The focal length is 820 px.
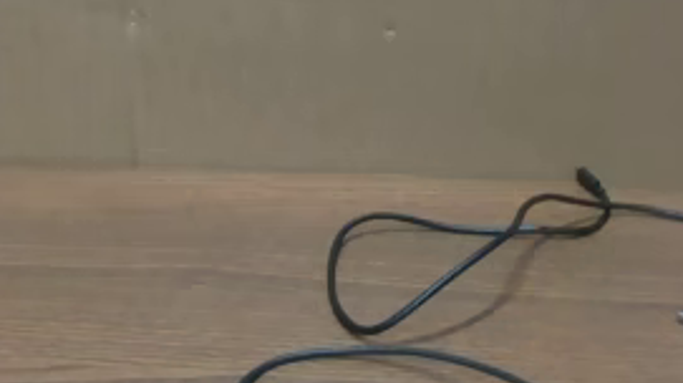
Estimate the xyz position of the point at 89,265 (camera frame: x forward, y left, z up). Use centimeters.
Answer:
(50.3, 15.9, -4.7)

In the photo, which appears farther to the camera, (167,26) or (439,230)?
(167,26)

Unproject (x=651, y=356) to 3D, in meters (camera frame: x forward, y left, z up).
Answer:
(0.433, -0.160, -0.086)

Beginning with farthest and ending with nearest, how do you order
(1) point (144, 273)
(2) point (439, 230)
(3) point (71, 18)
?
(3) point (71, 18) > (2) point (439, 230) > (1) point (144, 273)

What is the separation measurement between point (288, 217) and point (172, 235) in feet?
0.267

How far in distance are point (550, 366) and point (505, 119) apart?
246 millimetres

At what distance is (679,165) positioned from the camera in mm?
632

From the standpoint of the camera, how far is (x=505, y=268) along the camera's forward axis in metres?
0.515

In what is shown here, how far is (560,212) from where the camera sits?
58.7 cm

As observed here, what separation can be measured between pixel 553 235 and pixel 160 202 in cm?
27.4

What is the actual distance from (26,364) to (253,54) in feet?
0.955

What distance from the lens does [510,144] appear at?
0.630 meters

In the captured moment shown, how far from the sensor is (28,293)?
47.1 cm

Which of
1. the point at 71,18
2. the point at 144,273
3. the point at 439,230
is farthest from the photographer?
the point at 71,18

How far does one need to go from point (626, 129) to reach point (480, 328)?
24.9cm

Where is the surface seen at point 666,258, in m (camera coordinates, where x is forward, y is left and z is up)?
(0.531, -0.204, -0.042)

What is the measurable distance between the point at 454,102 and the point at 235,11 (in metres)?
0.176

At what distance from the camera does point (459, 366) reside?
0.421m

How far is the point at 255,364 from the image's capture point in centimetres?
41.7

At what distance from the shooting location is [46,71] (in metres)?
0.618

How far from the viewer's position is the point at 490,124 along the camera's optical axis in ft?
2.047

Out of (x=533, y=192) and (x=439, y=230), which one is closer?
(x=439, y=230)

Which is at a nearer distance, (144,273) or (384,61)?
(144,273)
